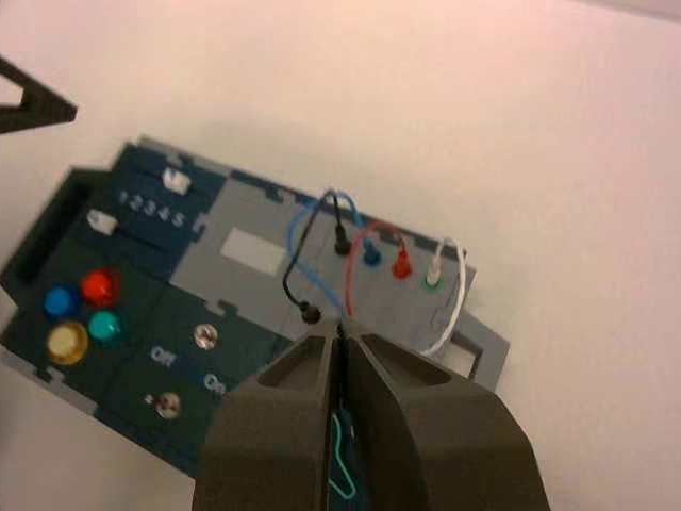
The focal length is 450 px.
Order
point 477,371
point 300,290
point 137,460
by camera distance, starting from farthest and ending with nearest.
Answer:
point 137,460 → point 300,290 → point 477,371

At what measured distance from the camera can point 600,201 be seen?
0.425 metres

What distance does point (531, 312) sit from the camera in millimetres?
396

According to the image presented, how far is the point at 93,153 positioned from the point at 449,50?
42.1 cm

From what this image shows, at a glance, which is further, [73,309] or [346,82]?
[346,82]

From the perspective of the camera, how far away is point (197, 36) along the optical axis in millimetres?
554

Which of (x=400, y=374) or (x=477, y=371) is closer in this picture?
(x=400, y=374)

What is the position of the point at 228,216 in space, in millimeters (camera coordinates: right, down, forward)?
(-90, -31, 359)

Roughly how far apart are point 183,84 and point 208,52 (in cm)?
5.3

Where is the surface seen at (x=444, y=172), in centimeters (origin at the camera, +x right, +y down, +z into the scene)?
(10.1, -8.1, 45.2)

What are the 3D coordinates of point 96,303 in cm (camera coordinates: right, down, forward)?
(-19.0, 3.8, 34.0)

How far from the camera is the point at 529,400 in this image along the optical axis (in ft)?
1.219

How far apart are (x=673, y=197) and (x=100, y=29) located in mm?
684

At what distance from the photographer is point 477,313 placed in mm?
399

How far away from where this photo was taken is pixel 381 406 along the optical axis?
0.296 ft

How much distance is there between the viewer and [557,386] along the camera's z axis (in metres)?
0.373

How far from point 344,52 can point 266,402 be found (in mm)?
510

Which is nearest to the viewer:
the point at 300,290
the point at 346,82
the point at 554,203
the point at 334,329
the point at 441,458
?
the point at 441,458

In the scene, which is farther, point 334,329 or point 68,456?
point 68,456

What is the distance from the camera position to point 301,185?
1.516 feet

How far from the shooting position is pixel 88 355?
32.9 centimetres

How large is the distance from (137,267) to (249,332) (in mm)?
109

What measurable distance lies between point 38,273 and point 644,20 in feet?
2.135
